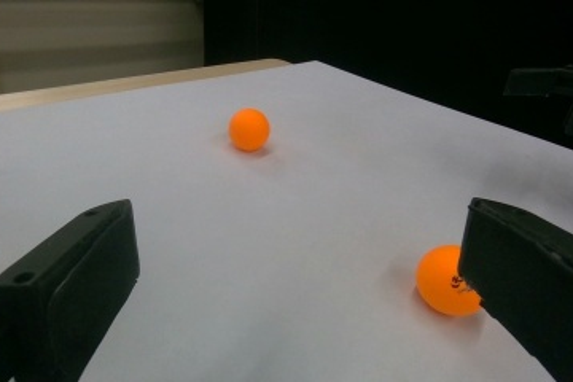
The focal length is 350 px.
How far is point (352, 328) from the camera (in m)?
0.19
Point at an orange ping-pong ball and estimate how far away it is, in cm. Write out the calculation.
Pixel: (444, 290)
Endpoints: (431, 251), (457, 316)
Apparent span = √((457 − 431)² + (316 − 251)²) = 70 px
Physical span ≈ 3.7 cm
Depth = focal length × physical span / apparent span = 350 × 3.7 / 70 = 18.5 cm
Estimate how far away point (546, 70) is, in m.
0.30
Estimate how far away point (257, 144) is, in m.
0.33
